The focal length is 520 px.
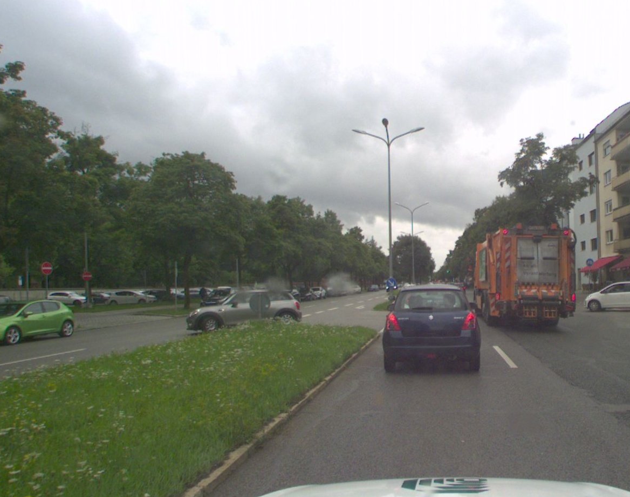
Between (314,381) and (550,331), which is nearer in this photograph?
(314,381)

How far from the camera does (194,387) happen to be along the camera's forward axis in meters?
6.96

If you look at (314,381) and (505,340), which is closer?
(314,381)

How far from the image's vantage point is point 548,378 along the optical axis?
299 inches

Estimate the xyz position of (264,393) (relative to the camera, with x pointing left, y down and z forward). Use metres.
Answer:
(0.50, 1.60, 6.02)

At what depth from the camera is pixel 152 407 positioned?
6.15 metres

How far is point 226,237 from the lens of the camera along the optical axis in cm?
3865

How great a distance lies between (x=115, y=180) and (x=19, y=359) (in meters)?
35.2

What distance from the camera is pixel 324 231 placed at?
65.7m

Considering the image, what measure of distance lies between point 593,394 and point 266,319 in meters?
13.5

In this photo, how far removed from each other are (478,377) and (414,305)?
5.60 ft

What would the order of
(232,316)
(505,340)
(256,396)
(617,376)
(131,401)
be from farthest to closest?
(232,316) → (505,340) → (617,376) → (131,401) → (256,396)

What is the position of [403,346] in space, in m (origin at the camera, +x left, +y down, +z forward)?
(-1.49, 1.61, 8.53)

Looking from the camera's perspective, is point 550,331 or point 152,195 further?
point 152,195

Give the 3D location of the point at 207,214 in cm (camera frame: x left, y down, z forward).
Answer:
(656, -211, 3724)

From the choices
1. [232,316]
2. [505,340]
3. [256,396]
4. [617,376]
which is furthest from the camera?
[232,316]

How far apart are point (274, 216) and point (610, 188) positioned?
33.3 metres

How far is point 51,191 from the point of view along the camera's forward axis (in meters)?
23.3

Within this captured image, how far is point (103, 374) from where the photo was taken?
7818 millimetres

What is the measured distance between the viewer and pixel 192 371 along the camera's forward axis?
8384 millimetres

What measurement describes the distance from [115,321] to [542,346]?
25699 mm

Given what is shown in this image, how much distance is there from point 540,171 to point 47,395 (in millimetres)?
33963

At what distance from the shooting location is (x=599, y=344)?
11177mm
